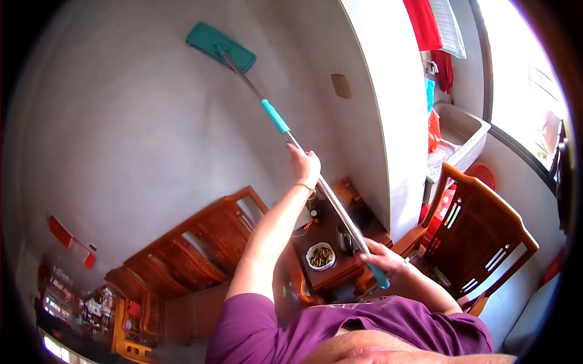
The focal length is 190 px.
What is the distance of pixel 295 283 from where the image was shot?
2.870ft

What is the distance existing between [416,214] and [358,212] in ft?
1.266

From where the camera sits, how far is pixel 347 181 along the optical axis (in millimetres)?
1186

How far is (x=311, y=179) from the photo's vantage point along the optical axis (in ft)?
1.431

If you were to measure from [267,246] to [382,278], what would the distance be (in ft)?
1.080

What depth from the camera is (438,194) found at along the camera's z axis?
602mm

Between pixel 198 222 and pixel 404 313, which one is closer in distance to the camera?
pixel 404 313

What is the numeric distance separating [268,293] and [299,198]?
0.212 metres

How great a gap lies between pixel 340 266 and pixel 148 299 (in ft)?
5.559

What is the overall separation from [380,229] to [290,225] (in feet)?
2.661

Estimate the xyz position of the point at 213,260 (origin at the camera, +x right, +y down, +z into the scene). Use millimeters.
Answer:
(-508, 525, 1209)

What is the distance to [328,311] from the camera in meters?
0.270

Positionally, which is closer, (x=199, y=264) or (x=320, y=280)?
(x=320, y=280)

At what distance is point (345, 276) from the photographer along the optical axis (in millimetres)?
936

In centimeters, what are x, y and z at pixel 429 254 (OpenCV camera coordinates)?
(79.3, 37.0, 74.8)

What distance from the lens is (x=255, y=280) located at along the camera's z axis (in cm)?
30.6

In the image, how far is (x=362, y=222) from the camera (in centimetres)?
108.7

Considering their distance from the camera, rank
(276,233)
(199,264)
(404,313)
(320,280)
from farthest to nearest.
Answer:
1. (199,264)
2. (320,280)
3. (276,233)
4. (404,313)

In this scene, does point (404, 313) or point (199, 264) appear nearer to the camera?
point (404, 313)

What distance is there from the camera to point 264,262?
34.2 centimetres

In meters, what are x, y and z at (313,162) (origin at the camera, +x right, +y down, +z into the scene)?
(0.070, -0.059, 0.450)

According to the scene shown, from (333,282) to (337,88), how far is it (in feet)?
3.197

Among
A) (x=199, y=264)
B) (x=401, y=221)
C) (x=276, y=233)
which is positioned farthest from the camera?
(x=199, y=264)
